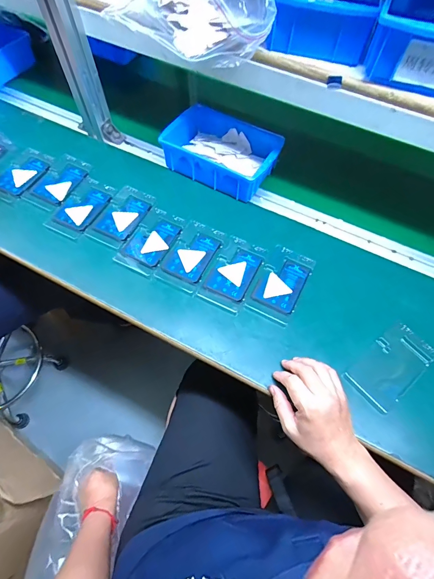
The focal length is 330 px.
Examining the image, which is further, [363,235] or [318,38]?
[363,235]

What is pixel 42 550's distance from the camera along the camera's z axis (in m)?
0.52

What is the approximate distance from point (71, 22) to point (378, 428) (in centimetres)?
74.1

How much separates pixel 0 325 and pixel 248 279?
606 millimetres

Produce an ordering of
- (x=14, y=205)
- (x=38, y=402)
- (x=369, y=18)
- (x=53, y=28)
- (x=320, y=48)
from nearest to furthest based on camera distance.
(x=369, y=18)
(x=320, y=48)
(x=53, y=28)
(x=14, y=205)
(x=38, y=402)

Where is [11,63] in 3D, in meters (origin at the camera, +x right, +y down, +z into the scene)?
(-0.460, -0.505, 0.738)

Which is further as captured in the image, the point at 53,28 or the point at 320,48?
the point at 53,28

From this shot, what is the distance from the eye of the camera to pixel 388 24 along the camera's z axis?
1.138 ft

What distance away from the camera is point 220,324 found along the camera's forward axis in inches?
19.62

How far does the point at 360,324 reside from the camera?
501 millimetres

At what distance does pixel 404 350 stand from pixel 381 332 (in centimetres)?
3.8

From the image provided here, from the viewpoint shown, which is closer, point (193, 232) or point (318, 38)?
point (318, 38)

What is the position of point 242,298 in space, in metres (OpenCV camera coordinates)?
(0.039, 0.014, 0.515)

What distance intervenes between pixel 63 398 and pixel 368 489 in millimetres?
1024

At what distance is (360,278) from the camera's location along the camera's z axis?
1.753 feet

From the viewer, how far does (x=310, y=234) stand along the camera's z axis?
56.6 cm

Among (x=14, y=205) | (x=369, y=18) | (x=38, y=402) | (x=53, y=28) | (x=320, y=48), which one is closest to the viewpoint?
(x=369, y=18)

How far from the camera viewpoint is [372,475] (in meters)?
0.39

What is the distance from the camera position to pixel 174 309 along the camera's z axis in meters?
0.51

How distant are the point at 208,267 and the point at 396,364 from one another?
1.023 feet

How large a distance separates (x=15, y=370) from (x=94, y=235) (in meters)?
0.78

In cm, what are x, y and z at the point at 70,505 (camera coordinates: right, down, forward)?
(-24.2, 35.6, 54.4)

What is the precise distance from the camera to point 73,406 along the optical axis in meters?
1.12
